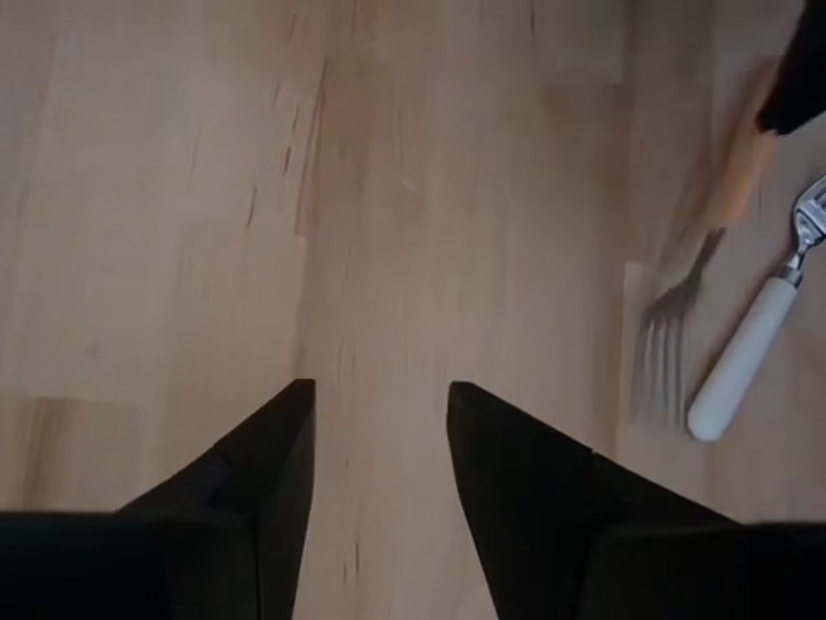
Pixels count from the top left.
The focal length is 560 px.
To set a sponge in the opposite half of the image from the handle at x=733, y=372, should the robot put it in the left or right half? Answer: left
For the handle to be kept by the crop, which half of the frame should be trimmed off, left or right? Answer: left
